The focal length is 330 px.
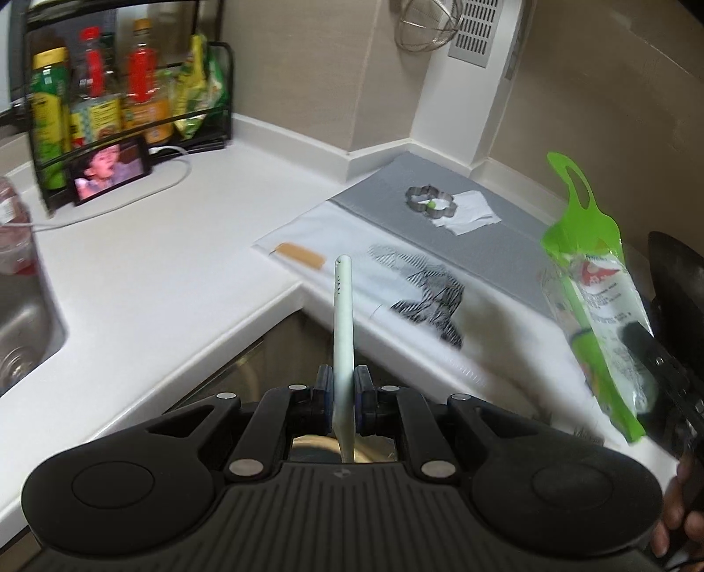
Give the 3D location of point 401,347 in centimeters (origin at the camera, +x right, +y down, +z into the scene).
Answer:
(5.5, 5.2, 31.3)

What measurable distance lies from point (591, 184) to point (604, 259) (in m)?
0.58

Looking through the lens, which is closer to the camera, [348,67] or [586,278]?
[586,278]

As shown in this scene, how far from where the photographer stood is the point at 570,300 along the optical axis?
0.18 m

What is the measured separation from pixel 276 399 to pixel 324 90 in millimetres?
522

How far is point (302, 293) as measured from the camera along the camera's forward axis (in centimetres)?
35.9

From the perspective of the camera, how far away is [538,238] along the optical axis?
1.736ft

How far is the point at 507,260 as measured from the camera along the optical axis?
460 millimetres

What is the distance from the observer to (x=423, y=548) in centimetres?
3.8

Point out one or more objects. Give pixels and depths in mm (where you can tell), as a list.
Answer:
- steel sink (22, 326)
- small screen (111, 170): 424 mm
- grey mat (493, 246): 479 mm
- white paper scrap (468, 210): 529 mm
- metal flower-shaped ring (429, 206)
- white cloth (308, 228): 403 mm

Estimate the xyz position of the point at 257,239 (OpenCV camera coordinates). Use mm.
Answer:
(-110, -68, 397)

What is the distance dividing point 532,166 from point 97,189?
35.23 inches

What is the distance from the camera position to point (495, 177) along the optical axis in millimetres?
696

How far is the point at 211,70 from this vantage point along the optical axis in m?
0.49

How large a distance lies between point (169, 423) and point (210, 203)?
0.43 metres

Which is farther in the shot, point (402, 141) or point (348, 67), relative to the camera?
point (402, 141)

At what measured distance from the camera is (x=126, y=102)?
1.315 ft

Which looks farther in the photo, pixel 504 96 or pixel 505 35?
pixel 504 96
